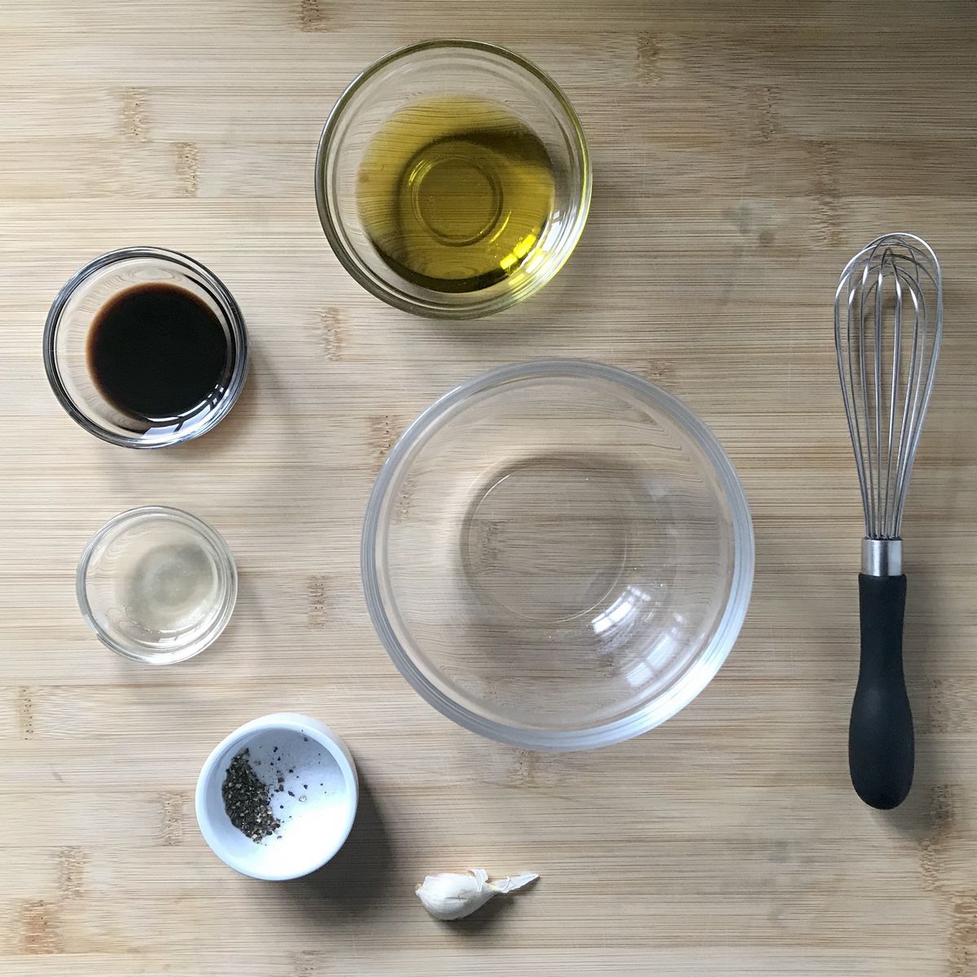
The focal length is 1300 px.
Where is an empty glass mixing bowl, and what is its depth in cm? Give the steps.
Position in the image: (558, 556)
Endpoints: (377, 479), (738, 632)
Apparent size = sqrt((738 - 377)**2 + (632 - 479)**2) = 392 px
Actual size ~ 15.6 cm
Distance from the camera = focal length * actual size / apparent size = 1300 * 15.6 / 392 = 51.7 cm
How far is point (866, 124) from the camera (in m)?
0.506
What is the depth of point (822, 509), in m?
0.513
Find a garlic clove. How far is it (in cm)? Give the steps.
Position in the image: (464, 891)
Endpoints: (420, 900), (538, 876)
Apparent size = sqrt((538 - 420)**2 + (900 - 876)**2) = 120 px
Actual size ~ 4.7 cm
Distance from the camera = focal length * actual size / apparent size = 1300 * 4.7 / 120 = 50.9 cm
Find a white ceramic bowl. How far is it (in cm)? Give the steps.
Position in the image: (296, 810)
Endpoints: (247, 874), (316, 722)
Apparent size = sqrt((316 - 247)**2 + (874 - 722)**2) = 167 px
Actual size ~ 6.5 cm
Distance from the camera = focal length * actual size / apparent size = 1300 * 6.5 / 167 = 50.6 cm
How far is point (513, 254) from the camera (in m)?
0.505
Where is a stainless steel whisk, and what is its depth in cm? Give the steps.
Position in the image: (885, 467)
Endpoints: (881, 807), (889, 236)
Apparent size = sqrt((889 - 881)**2 + (807 - 236)**2) = 571 px
Actual size ~ 22.4 cm
Distance from the camera = focal length * actual size / apparent size = 1300 * 22.4 / 571 = 51.0 cm
